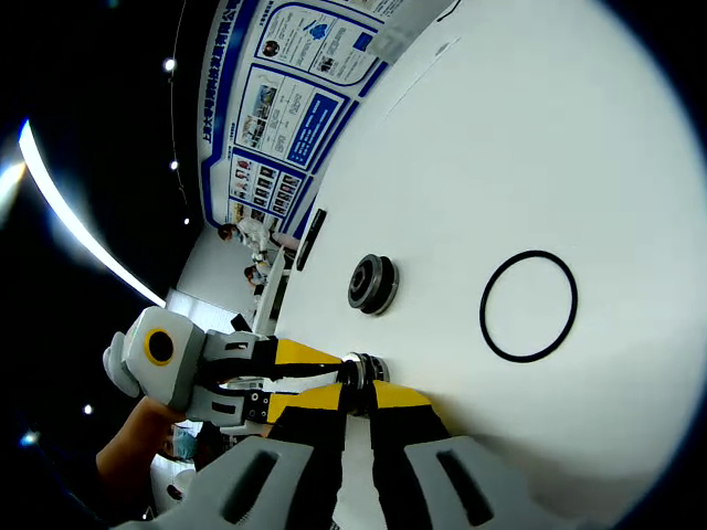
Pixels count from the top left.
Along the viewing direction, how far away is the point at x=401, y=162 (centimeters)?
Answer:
roughly 23 cm
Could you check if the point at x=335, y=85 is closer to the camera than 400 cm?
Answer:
yes
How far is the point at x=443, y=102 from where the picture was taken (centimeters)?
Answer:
roughly 19 cm
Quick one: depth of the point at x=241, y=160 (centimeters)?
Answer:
roughly 251 cm
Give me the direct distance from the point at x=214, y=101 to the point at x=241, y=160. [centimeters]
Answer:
roughly 94 cm
